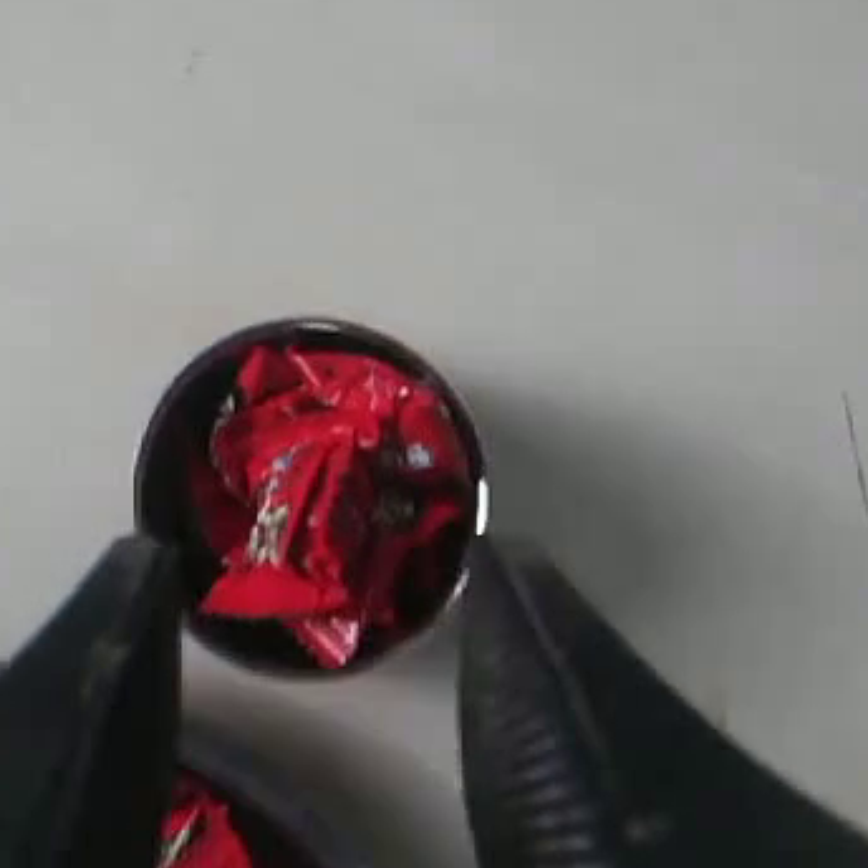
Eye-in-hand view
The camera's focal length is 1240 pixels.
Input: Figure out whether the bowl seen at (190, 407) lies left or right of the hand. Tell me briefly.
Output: Relative to the gripper, the bowl seen at (190, 407) is on the left.
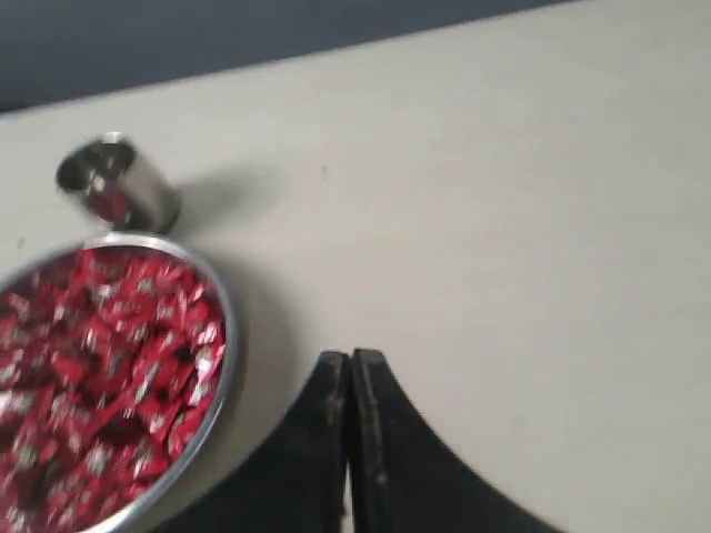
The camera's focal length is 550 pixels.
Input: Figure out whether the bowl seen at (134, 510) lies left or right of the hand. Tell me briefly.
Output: Relative to the gripper, the bowl seen at (134, 510) is on the left.
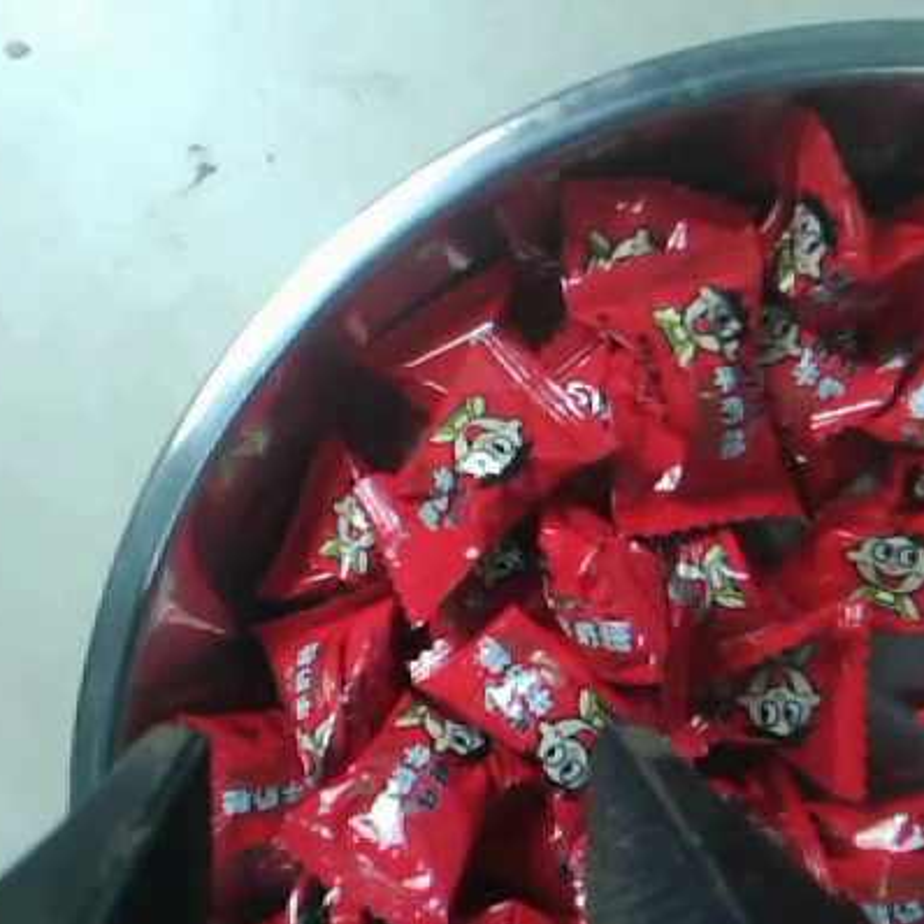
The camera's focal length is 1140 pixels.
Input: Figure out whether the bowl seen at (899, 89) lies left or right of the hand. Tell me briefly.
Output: Relative to the gripper, the bowl seen at (899, 89) is on the right.
